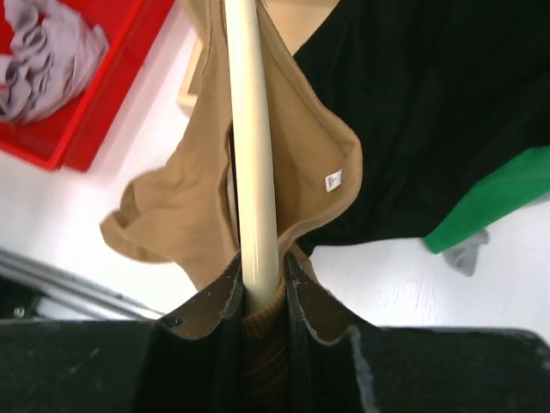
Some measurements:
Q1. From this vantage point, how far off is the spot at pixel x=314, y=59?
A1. 41.4 cm

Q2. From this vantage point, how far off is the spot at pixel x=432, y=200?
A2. 36.9 cm

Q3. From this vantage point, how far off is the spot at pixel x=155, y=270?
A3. 48.7 cm

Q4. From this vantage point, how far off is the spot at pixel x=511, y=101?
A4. 25.7 cm

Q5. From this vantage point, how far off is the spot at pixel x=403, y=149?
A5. 38.8 cm

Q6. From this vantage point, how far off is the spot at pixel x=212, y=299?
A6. 8.9 cm

